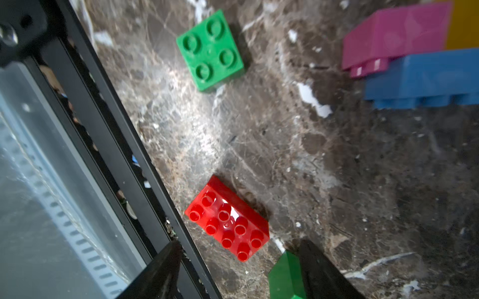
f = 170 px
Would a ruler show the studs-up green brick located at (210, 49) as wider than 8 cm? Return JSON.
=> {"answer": false}
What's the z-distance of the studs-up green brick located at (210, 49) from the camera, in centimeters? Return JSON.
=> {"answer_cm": 10.2}
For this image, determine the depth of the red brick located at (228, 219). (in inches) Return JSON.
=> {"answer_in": 4.9}
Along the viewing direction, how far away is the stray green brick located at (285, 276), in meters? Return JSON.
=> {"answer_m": 0.134}
